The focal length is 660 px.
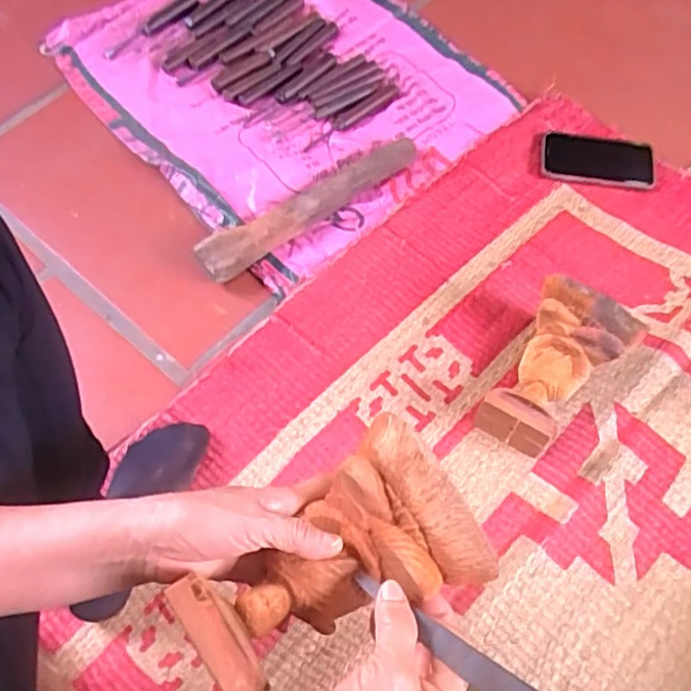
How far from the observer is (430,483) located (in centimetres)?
39.6

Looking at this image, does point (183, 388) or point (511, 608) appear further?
point (183, 388)

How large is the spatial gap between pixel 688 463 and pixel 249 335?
0.509 m

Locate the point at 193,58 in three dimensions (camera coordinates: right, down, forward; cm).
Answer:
(-21.5, -40.6, 96.6)

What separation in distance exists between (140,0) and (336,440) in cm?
73.4

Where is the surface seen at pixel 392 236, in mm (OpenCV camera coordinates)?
(59, -135, 837)

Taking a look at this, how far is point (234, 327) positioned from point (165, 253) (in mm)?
143

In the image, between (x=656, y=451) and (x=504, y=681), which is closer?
(x=504, y=681)

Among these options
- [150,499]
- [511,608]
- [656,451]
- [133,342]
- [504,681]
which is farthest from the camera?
[133,342]

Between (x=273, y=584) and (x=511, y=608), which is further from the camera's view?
(x=511, y=608)

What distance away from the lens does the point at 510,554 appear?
66.5cm

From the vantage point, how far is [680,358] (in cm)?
76.5

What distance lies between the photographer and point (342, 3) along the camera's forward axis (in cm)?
102.3

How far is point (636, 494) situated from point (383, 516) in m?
0.409

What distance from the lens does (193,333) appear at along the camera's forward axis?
78.8 cm

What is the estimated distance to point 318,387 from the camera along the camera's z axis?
29.75 inches

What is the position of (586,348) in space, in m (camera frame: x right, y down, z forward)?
(0.257, 0.004, 0.706)

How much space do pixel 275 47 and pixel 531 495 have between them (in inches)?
27.40

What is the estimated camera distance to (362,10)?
103.2 cm

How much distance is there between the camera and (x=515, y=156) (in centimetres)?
88.5

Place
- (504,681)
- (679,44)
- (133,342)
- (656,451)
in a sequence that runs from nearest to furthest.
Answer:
(504,681), (656,451), (133,342), (679,44)

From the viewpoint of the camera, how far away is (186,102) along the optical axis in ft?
3.101

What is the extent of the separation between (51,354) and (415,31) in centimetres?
76.0
